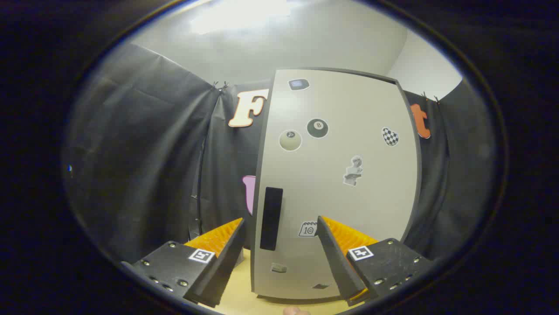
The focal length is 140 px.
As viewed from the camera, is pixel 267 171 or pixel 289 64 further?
pixel 289 64

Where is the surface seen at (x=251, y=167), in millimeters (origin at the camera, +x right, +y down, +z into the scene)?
(-166, 28, 751)

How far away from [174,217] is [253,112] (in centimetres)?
83.4

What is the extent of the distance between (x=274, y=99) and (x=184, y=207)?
0.797 meters

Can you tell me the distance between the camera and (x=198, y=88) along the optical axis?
2.145 feet

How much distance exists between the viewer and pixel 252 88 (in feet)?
2.649

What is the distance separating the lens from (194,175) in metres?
0.719

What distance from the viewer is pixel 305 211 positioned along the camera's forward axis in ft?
0.684

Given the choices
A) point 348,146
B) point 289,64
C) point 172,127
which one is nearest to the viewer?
point 348,146

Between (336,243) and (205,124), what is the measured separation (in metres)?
0.909

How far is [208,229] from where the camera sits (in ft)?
2.374

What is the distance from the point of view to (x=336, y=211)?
0.200m

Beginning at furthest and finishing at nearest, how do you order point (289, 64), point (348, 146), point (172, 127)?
point (289, 64) → point (172, 127) → point (348, 146)

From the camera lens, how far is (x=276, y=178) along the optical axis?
0.224 m

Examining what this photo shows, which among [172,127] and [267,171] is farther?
[172,127]

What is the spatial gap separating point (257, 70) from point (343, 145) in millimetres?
969

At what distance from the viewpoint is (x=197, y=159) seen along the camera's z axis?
73.5 centimetres

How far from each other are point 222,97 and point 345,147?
944 millimetres

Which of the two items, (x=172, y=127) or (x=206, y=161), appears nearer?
(x=172, y=127)

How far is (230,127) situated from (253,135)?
0.170 m

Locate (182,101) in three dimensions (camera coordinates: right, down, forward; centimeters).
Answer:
(-54.6, -38.4, 57.1)

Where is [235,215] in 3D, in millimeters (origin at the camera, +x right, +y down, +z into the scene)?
(-267, 338, 731)

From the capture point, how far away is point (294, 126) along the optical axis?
23.1 cm
